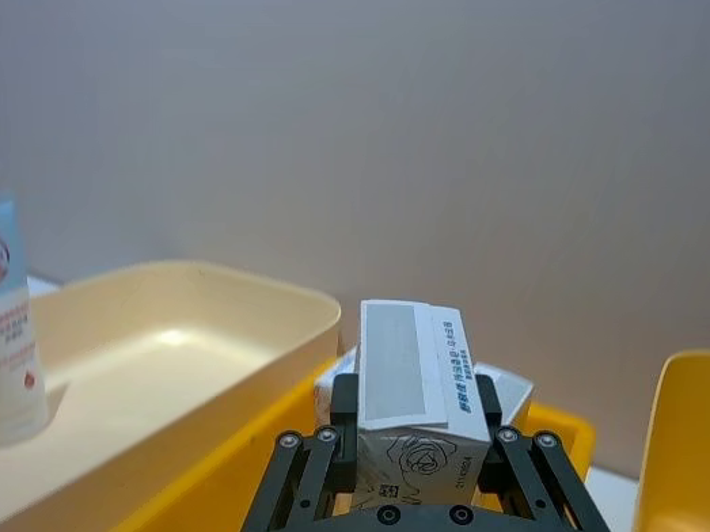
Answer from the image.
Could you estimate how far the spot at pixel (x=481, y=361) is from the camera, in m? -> 0.405 m
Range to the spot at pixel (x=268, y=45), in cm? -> 44.0 cm
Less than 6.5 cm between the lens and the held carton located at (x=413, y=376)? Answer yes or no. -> no
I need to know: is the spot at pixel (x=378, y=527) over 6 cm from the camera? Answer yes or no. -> yes
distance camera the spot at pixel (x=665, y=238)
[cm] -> 31.2 cm
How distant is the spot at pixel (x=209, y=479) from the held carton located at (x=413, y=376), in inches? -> 6.4 in
